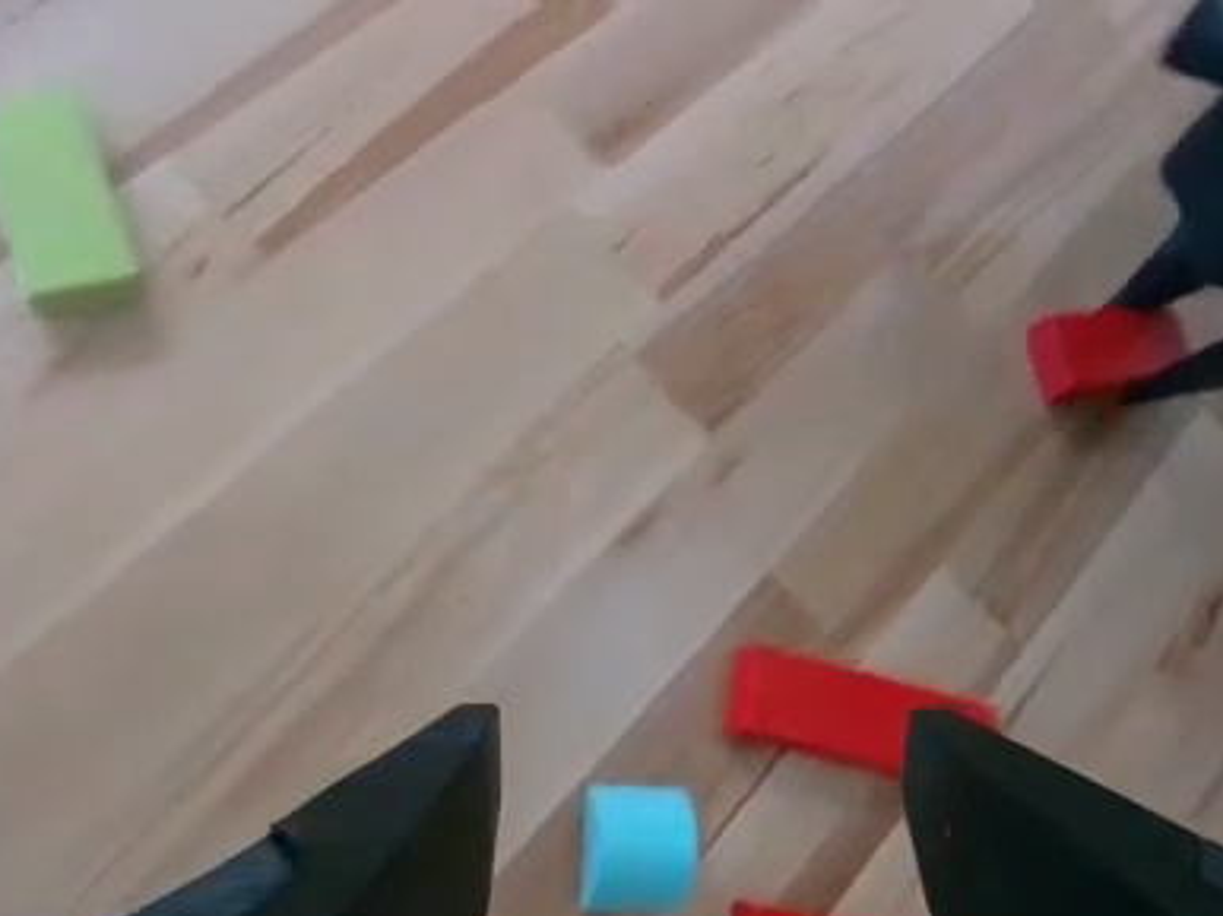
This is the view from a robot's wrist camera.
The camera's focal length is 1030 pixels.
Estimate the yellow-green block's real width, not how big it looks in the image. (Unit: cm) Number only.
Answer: 3.1
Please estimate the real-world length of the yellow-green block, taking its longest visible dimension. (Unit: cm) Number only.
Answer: 6.4
